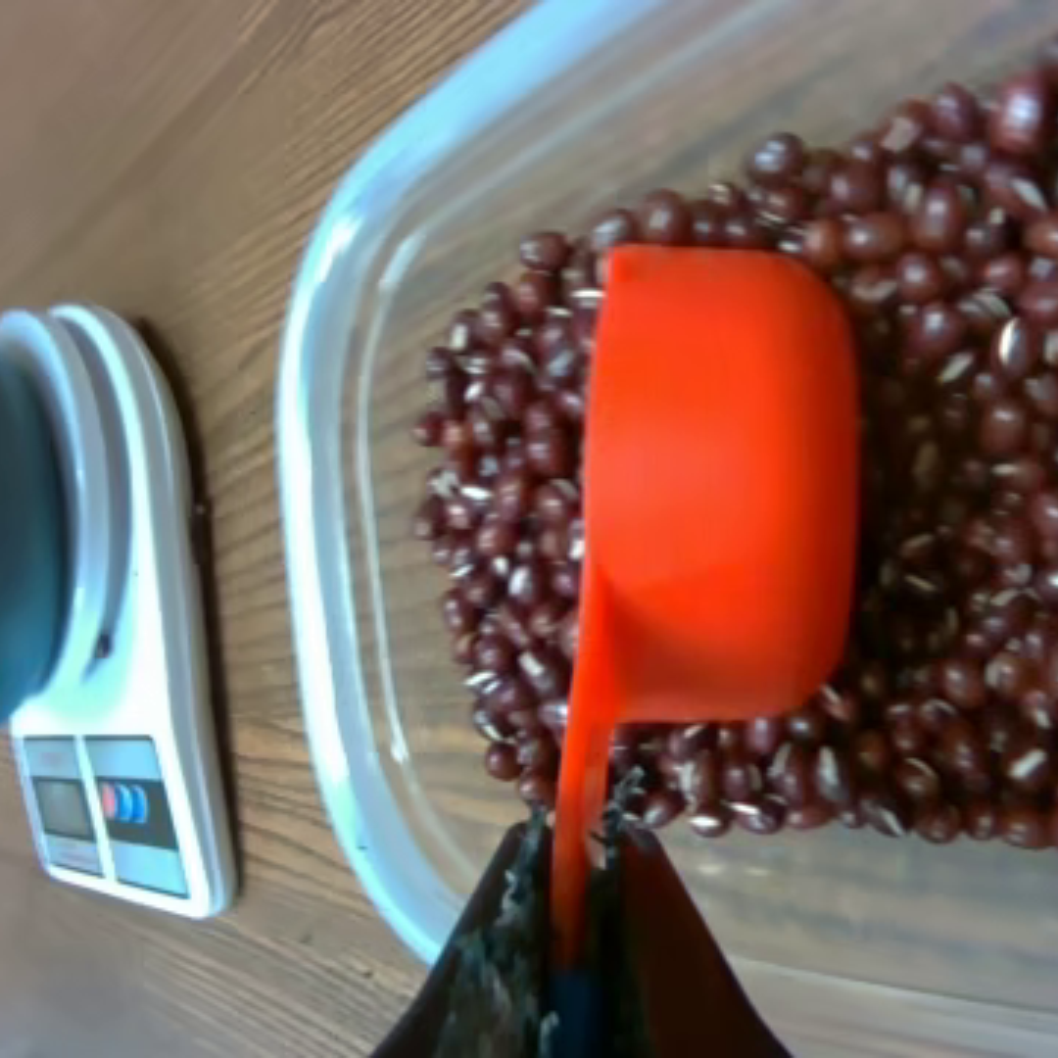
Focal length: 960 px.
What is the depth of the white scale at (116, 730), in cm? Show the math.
Real size ≈ 21.4 cm
Edge pixels: (65, 306), (135, 901)
Size in the image = √((135 − 65)² + (901 − 306)²) = 599 px
Depth = focal length × real size ÷ size in the image = 960 × 21.4 ÷ 599 = 34.3 cm
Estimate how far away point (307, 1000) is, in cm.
28.9
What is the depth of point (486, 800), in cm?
23.0
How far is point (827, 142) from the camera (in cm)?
12.2
